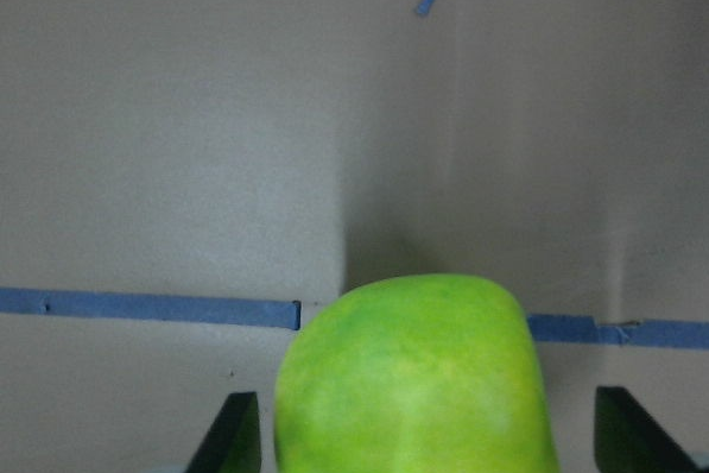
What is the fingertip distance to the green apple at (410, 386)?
4 centimeters
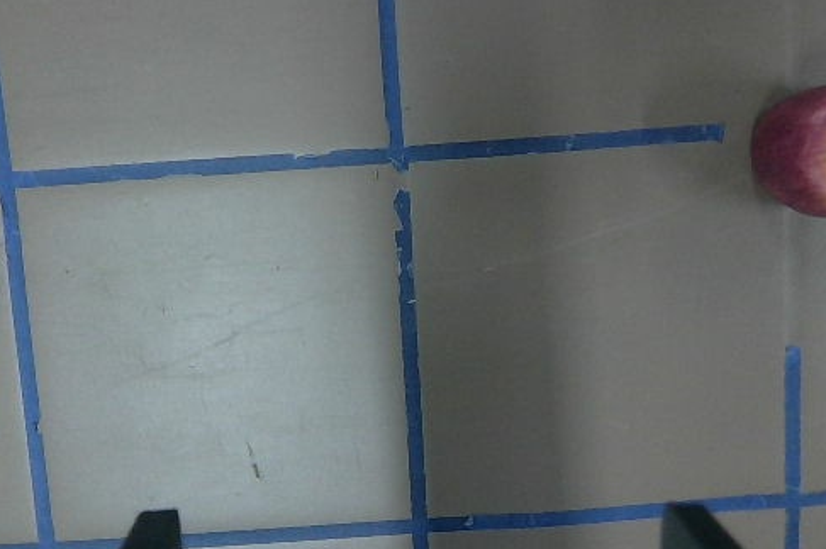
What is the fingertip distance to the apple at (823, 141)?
37 centimeters
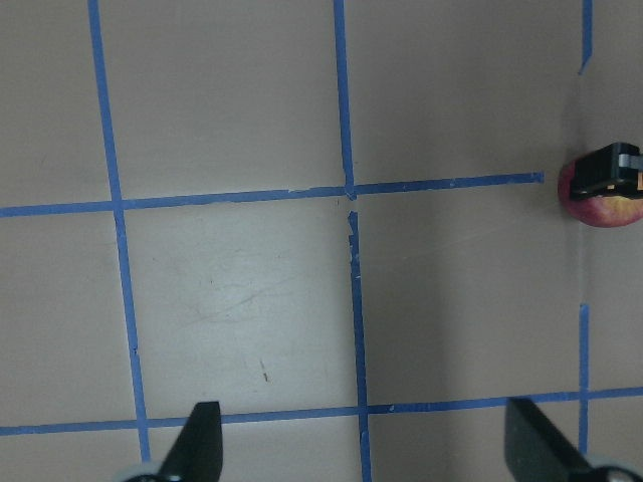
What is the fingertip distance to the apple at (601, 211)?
36 centimeters
